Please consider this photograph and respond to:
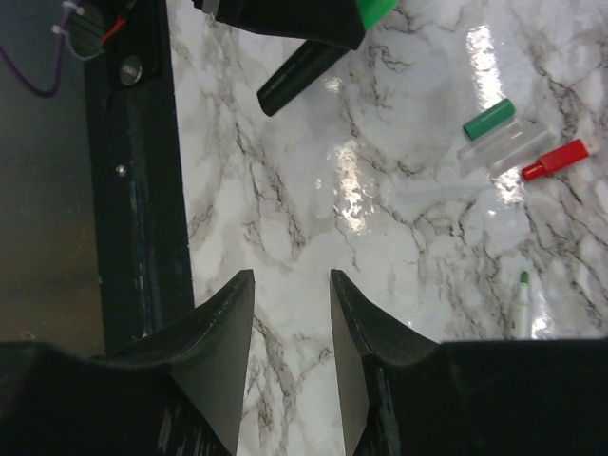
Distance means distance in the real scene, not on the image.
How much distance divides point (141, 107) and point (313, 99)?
19.0 centimetres

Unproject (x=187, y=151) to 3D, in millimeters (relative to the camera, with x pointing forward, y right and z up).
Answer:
(349, -112, 74)

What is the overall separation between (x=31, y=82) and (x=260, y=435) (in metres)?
0.486

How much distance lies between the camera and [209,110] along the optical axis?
13.39 inches

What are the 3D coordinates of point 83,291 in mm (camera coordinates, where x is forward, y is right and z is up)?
(403, -243, -67)

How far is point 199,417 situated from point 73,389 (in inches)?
1.54

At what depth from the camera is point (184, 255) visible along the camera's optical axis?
1.141 ft

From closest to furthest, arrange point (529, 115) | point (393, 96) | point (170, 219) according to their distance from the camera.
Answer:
1. point (529, 115)
2. point (393, 96)
3. point (170, 219)

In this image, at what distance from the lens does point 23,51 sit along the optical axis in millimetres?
464

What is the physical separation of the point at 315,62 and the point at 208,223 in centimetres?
17.4

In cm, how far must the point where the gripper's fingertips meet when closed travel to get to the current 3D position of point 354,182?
14.9

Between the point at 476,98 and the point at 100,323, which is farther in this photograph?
the point at 100,323

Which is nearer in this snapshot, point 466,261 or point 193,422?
point 193,422

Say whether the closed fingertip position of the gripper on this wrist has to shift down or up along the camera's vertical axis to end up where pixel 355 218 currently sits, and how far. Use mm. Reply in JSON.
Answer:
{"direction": "up", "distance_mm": 28}

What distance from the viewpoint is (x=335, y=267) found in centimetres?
28.6

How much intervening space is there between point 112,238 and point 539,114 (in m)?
0.389

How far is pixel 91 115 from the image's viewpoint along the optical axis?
1.330 ft

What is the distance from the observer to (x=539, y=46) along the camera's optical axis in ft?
0.764

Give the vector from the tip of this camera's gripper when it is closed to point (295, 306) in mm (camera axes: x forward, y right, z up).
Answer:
(150, -2, -41)

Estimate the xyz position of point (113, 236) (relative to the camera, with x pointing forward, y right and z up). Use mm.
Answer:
(385, -201, -6)

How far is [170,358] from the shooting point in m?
0.069

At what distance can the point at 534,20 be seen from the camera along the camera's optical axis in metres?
0.234

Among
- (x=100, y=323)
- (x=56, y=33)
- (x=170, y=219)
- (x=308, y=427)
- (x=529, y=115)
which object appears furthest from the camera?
(x=56, y=33)

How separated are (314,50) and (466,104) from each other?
109mm

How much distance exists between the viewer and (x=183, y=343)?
3.16 inches

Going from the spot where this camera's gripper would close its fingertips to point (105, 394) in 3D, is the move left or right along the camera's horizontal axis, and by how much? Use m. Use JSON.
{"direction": "left", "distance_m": 0.019}

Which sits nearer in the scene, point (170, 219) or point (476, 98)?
point (476, 98)
